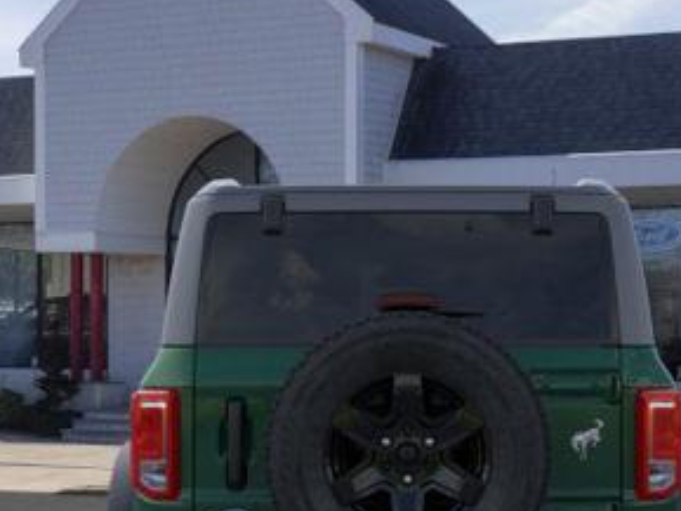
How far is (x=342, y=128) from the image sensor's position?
22.3 metres

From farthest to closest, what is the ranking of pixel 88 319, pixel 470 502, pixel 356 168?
pixel 88 319
pixel 356 168
pixel 470 502

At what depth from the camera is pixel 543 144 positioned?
2240 centimetres

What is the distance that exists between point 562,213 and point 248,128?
57.4 feet

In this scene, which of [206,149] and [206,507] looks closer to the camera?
[206,507]

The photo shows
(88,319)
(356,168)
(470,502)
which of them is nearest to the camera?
(470,502)

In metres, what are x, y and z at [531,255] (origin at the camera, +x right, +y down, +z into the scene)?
(0.75, 0.00, 5.89)

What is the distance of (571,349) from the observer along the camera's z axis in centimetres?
560

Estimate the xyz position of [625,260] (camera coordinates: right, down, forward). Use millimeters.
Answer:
(1113, 17, 5827)

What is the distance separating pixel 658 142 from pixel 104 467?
9.30 metres

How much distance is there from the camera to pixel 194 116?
78.0 feet

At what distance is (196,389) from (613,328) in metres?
1.60

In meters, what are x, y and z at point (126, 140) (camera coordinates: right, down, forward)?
(-3.41, -1.83, 24.25)

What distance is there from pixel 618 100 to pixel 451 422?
17855 mm

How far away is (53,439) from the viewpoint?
22.9m

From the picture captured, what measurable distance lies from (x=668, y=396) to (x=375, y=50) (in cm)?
1771

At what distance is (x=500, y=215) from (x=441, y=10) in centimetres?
2348

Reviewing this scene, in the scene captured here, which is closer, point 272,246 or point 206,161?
point 272,246

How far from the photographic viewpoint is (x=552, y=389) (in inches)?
219

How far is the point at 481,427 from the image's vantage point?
17.6 feet

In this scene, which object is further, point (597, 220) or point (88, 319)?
point (88, 319)

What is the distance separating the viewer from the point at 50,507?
14379mm

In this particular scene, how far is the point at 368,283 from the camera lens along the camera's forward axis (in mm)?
5928
